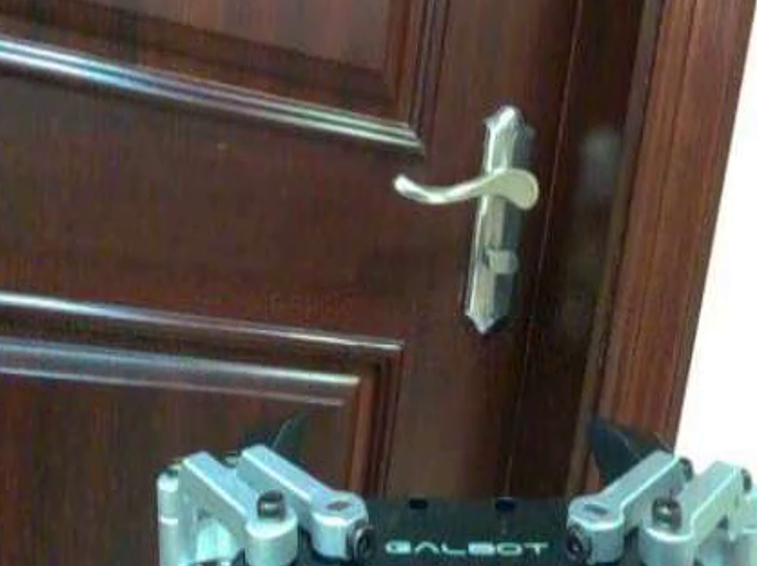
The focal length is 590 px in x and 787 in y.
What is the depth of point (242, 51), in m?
0.450
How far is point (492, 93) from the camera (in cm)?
50.2
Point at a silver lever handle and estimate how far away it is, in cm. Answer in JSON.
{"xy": [512, 184], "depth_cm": 47.1}
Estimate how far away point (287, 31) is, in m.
0.456
